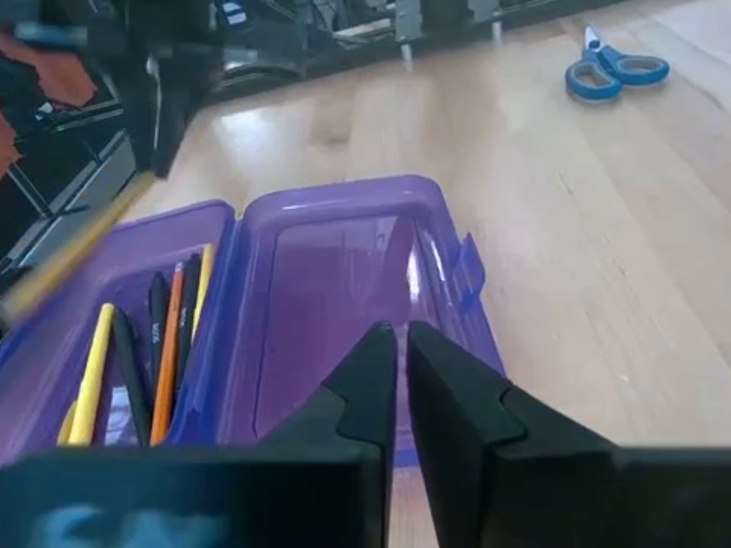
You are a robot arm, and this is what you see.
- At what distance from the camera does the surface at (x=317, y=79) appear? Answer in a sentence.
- The depth is 61.3 centimeters.
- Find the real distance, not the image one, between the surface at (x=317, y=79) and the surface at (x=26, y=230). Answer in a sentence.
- I'd say 196.4 centimeters.
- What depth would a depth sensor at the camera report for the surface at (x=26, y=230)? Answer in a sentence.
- I'd say 202.9 centimeters.
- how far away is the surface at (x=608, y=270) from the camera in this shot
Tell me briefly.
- 27.2 centimeters from the camera.
